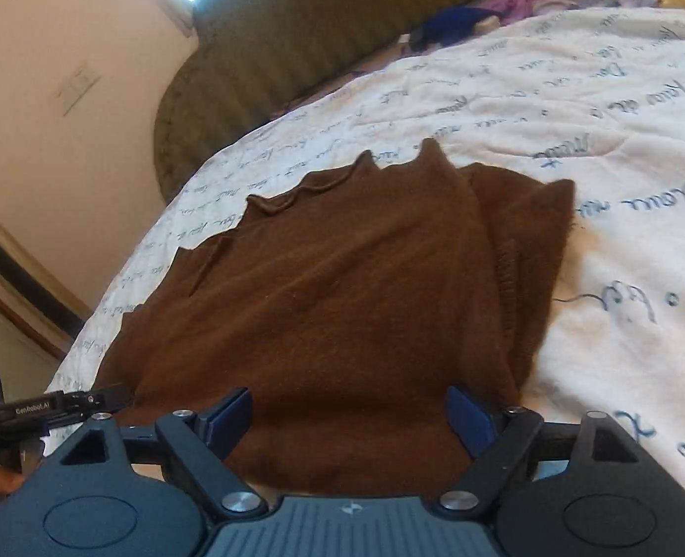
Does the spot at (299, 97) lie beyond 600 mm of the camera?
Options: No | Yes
Yes
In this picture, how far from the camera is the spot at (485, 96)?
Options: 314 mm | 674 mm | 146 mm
314 mm
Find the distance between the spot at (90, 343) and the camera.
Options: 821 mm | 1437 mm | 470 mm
470 mm
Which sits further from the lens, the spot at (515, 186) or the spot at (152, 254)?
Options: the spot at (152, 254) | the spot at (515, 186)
the spot at (152, 254)
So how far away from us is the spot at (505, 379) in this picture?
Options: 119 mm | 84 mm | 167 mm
119 mm
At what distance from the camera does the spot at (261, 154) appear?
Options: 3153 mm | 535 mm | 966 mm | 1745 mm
535 mm
